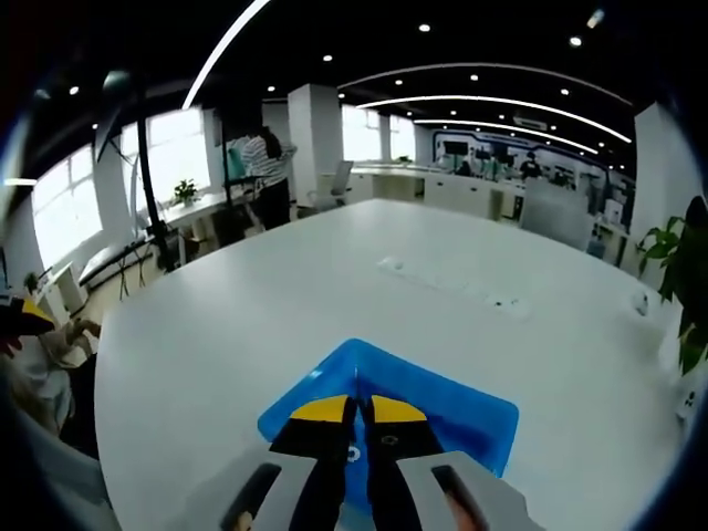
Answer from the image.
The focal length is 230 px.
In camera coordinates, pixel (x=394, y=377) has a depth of 0.195m.
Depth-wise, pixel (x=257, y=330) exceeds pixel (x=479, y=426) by 0.150m.
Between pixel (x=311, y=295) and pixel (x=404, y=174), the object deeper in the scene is pixel (x=404, y=174).
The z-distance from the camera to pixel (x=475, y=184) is 1.864m.
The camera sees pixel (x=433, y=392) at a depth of 0.175m.
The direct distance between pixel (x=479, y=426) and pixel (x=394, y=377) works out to 0.092m.
